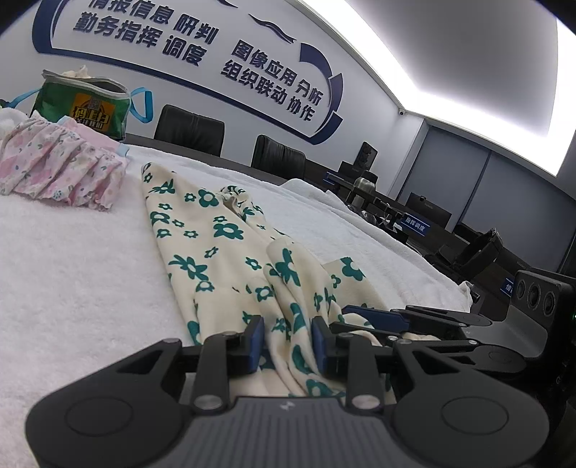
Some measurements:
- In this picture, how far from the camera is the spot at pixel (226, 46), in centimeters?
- About 196.3 cm from the camera.
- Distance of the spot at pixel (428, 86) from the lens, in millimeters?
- I'd estimate 2993 mm.
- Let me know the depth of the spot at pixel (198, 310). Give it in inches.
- 5.9 in, roughly.
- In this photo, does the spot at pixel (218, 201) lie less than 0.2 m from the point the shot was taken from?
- Nope
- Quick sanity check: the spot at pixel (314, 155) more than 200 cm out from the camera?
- Yep
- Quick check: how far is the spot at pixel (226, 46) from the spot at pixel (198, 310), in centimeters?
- About 286.4 cm apart.
